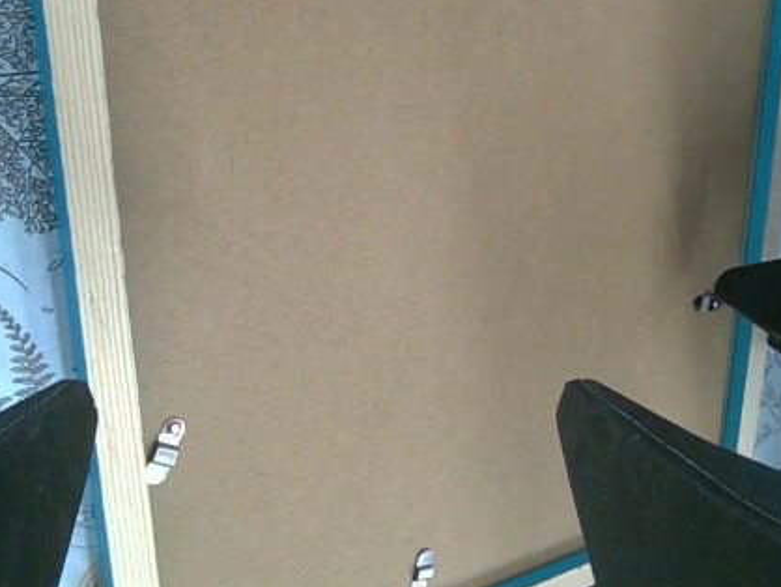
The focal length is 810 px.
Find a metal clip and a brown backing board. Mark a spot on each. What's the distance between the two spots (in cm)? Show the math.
Metal clip: pixel (165, 455), depth ≈ 28.0 cm
Brown backing board: pixel (434, 21), depth ≈ 29.5 cm
Gap across the image ≈ 18.3 cm
Depth gap = 29.5 - 28.0 = 1.5 cm
Total distance = sqrt(gap across the image^2 + depth gap^2) = sqrt(18.3^2 + 1.5^2) = 18.4 cm
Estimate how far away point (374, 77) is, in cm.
28.9
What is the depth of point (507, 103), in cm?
31.9
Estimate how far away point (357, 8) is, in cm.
27.9
